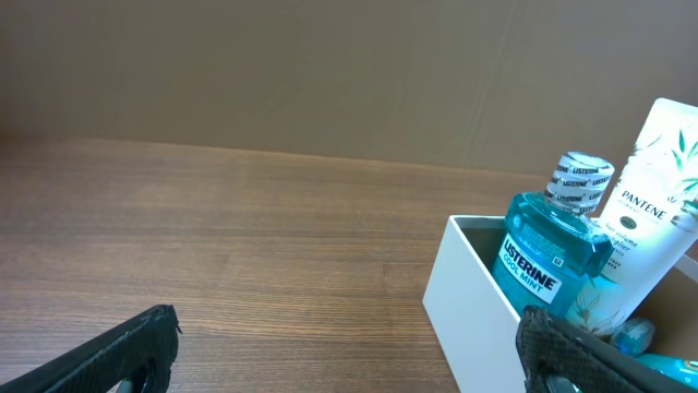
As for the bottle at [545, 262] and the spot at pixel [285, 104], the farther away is the spot at pixel [285, 104].
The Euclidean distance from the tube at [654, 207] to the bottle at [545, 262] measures 8.5 centimetres.
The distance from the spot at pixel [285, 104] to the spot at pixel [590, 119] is 51.6 centimetres.
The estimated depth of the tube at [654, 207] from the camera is 24.6 centimetres.
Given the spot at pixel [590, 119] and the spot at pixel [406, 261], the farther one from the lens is the spot at pixel [590, 119].
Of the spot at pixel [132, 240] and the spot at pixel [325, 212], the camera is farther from the spot at pixel [325, 212].
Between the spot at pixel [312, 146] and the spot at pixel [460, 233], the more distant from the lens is the spot at pixel [312, 146].
